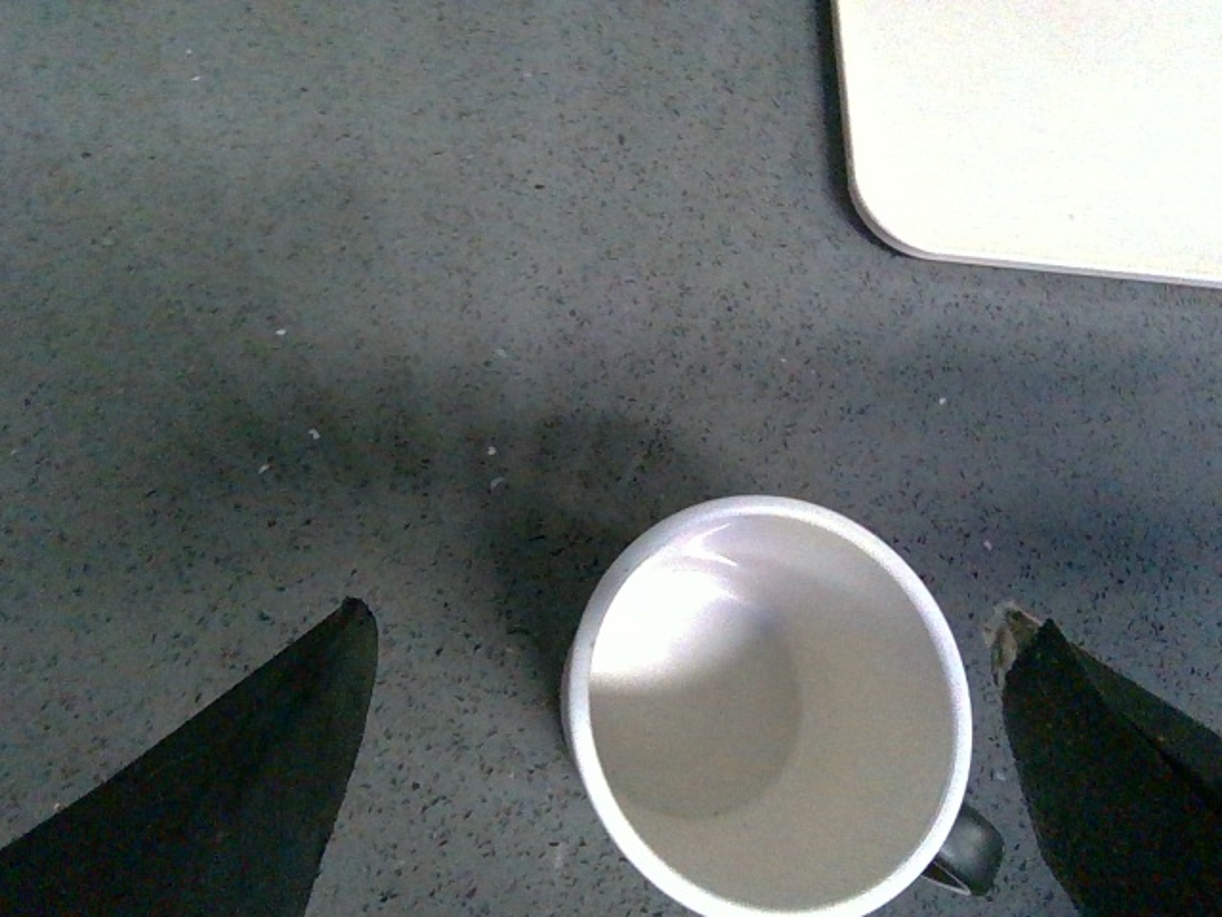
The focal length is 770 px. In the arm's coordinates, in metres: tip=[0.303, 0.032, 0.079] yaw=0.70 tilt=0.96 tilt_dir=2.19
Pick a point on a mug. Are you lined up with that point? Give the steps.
Mug: pixel (766, 705)
Spot straight below the gripper: (567, 737)
Gap right in the image ≈ 0.064 m
Gap up in the image ≈ 0.012 m
Image right, in the arm's axes = (cos(yaw), sin(yaw)) = (cos(0.70), sin(0.70)) = (0.765, 0.644)
Image up, in the arm's axes = (-sin(yaw), cos(yaw)) = (-0.644, 0.765)
Move = gap right × image right + gap up × image up = 0.064 × (0.765, 0.644) + 0.012 × (-0.644, 0.765) = (0.041, 0.050) m
Target = tip + move = (0.303, 0.032) + (0.041, 0.050) = (0.344, 0.082) m
Length of the move = √(0.041² + 0.050²) = 0.065 m
Lined up (within 0.02 m)? 0.065 ≥ 0.02, so no
